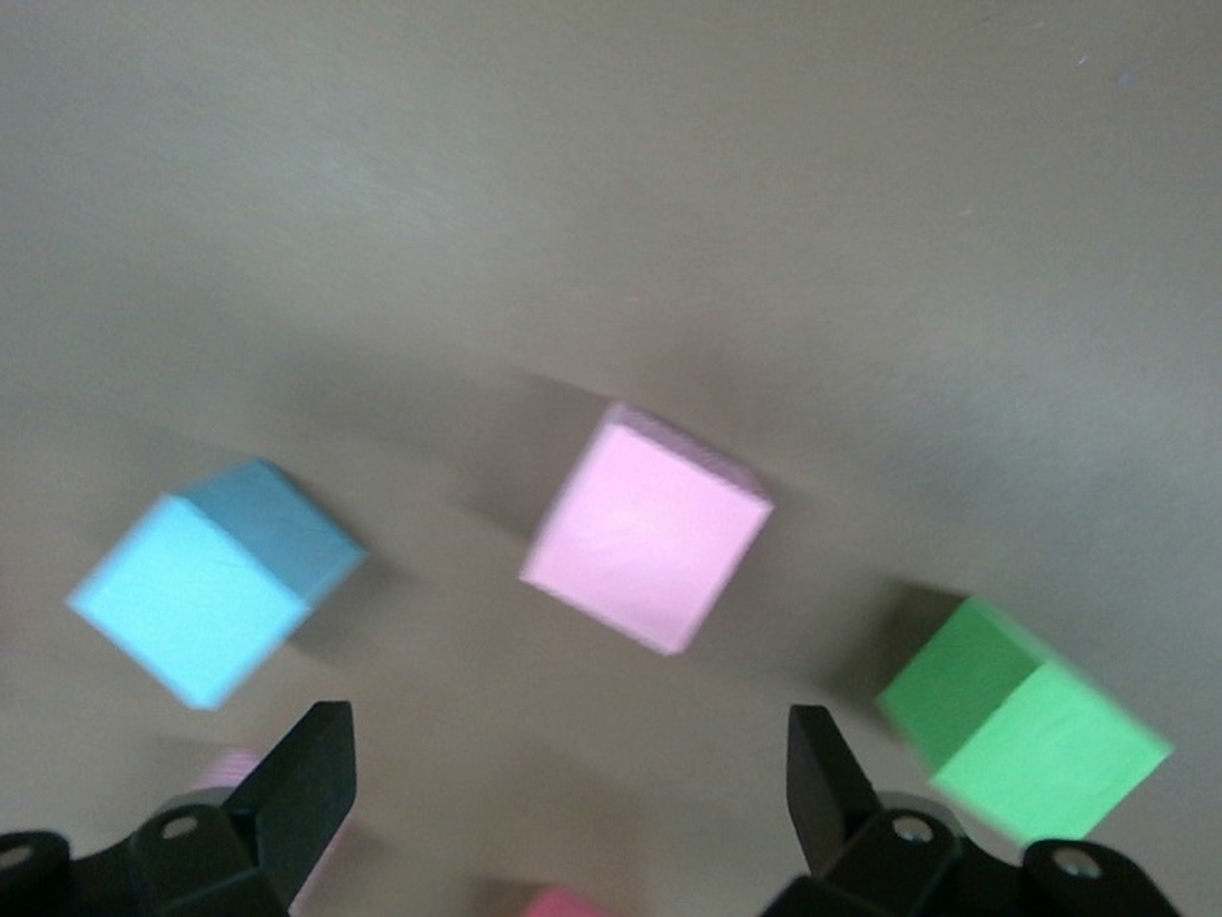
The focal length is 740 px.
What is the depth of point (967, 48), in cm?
26.9
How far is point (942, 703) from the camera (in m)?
0.291
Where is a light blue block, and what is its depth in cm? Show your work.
Pixel: (231, 558)
Opposite edges: (147, 512), (281, 639)
Apparent size = sqrt((281 - 147)**2 + (639 - 512)**2) = 185 px
Real size ~ 6.3 cm
Distance = focal length * real size / apparent size = 740 * 6.3 / 185 = 25.2 cm
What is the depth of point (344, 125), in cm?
27.9
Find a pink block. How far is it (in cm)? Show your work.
Pixel: (655, 516)
Opposite edges: (563, 485), (729, 575)
Apparent size = sqrt((729 - 563)**2 + (575 - 485)**2) = 189 px
Real size ~ 6.5 cm
Distance = focal length * real size / apparent size = 740 * 6.5 / 189 = 25.4 cm
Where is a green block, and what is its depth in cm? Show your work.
Pixel: (1020, 740)
Opposite edges: (963, 802), (1070, 668)
Apparent size = sqrt((1070 - 963)**2 + (802 - 668)**2) = 171 px
Real size ~ 6.3 cm
Distance = focal length * real size / apparent size = 740 * 6.3 / 171 = 27.3 cm
